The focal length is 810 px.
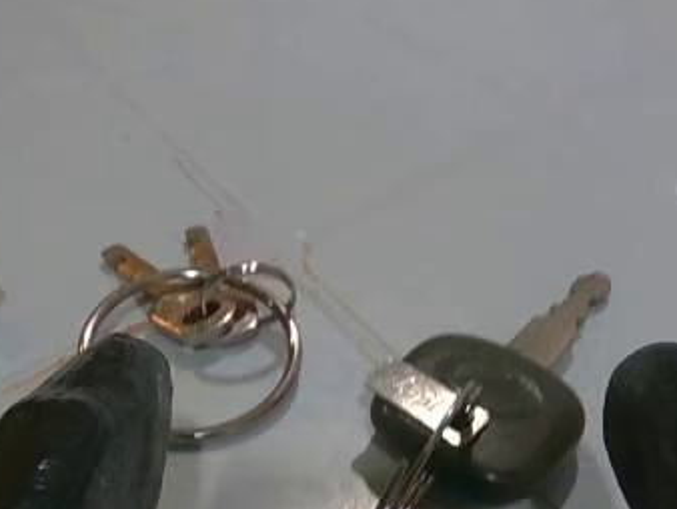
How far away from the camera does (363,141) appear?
0.731ft

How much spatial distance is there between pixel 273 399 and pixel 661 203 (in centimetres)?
11.6

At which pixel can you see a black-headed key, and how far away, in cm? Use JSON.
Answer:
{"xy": [487, 403], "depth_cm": 12.5}

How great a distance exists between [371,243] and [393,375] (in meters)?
0.058

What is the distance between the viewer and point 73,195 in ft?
0.639

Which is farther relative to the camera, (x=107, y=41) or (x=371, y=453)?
(x=107, y=41)

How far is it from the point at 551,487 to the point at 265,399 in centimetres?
5.0

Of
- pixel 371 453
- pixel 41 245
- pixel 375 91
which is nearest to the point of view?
pixel 371 453

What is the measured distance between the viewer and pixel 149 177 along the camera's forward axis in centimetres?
20.3

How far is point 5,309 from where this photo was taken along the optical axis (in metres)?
0.160

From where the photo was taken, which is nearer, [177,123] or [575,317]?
[575,317]

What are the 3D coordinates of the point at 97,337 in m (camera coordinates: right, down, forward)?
(-0.045, 0.015, 0.152)

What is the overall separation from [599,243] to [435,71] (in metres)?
0.098

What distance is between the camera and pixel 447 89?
0.831 feet

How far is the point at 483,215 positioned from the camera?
0.641 feet

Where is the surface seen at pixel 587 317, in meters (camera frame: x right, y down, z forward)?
(0.050, 0.013, 0.165)

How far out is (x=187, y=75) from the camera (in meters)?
0.254

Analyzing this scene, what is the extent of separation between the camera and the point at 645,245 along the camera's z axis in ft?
0.619
